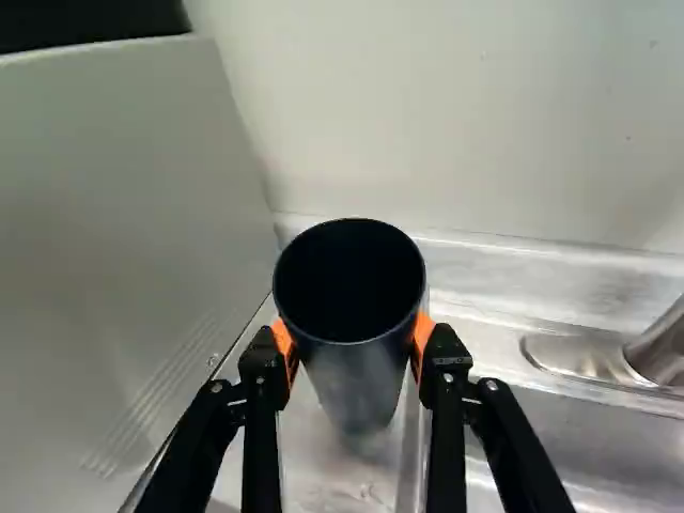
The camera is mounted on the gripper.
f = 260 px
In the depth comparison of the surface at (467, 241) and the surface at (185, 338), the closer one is the surface at (185, 338).
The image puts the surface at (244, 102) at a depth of 334 millimetres.
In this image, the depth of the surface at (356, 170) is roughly 351 millimetres.
